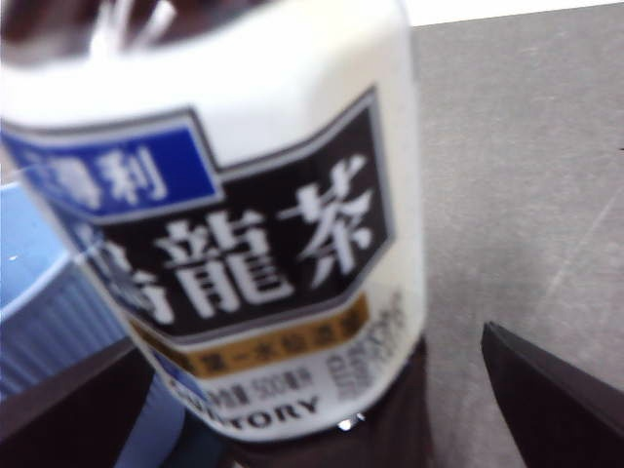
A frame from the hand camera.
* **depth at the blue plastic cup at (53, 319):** 12.6 cm
